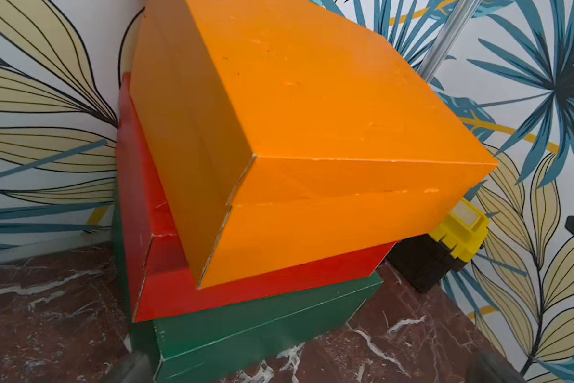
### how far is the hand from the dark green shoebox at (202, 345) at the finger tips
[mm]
approx 269 mm

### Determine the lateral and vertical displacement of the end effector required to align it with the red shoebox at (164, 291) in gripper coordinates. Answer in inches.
Shift 5 in to the left and 5 in down.

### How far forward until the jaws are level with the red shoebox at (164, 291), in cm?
Still 16 cm.

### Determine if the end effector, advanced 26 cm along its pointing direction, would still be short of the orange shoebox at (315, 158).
nope

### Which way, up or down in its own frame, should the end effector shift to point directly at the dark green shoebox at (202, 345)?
It's down.

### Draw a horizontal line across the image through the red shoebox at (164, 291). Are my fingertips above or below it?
The fingertips appear below the red shoebox at (164, 291) in the image.

